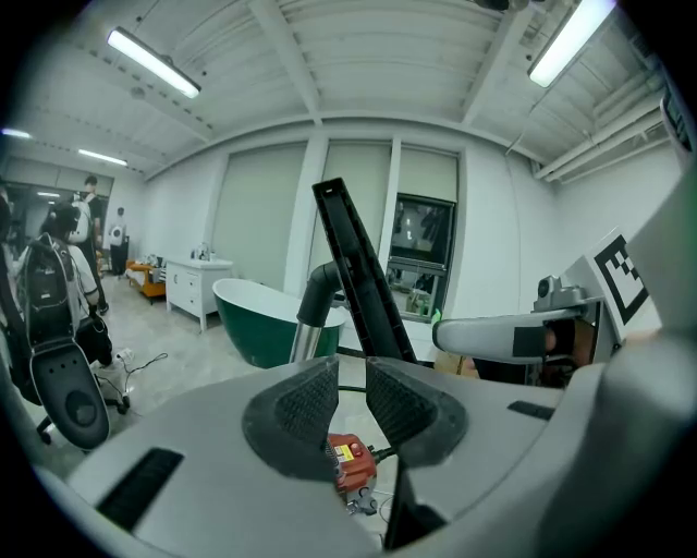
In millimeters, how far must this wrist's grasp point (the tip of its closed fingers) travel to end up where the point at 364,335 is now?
41

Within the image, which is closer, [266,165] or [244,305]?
[244,305]

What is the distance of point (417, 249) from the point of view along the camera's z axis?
1793 millimetres

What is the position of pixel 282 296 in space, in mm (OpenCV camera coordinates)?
(-737, 222, 1698)

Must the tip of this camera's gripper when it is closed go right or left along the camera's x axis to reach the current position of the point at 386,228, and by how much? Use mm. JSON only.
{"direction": "right", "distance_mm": 350}

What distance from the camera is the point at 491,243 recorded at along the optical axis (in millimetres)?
1419

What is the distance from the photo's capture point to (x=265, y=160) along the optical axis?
1870 millimetres

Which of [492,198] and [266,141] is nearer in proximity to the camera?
[492,198]

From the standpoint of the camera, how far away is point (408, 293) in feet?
6.048

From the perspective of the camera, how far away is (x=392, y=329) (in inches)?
5.81

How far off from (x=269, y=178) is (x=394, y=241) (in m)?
1.818

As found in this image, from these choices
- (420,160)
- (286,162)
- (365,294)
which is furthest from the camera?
(286,162)

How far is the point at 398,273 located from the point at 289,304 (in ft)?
4.098

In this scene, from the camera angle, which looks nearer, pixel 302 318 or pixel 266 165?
pixel 302 318

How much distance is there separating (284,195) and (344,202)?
204.6cm

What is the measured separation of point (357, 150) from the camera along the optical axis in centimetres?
172.4

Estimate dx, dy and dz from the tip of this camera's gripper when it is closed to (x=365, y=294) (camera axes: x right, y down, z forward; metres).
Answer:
(0.007, -0.035, 0.054)

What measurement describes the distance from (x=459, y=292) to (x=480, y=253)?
47.7 cm

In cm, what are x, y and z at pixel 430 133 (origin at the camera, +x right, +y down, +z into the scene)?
(92.3, -165.6, 143.8)

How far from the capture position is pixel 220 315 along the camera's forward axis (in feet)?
3.762

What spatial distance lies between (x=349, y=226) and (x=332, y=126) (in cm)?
224.5

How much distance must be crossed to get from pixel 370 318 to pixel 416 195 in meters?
1.958

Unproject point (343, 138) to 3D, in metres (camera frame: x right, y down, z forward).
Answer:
(-0.091, -1.728, 1.716)

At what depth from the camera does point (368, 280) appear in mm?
167

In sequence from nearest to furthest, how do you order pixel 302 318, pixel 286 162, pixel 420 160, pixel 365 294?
pixel 365 294
pixel 302 318
pixel 420 160
pixel 286 162

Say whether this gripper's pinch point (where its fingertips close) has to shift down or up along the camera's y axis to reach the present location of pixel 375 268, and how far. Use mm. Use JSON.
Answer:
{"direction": "up", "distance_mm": 61}

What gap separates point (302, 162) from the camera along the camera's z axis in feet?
5.909
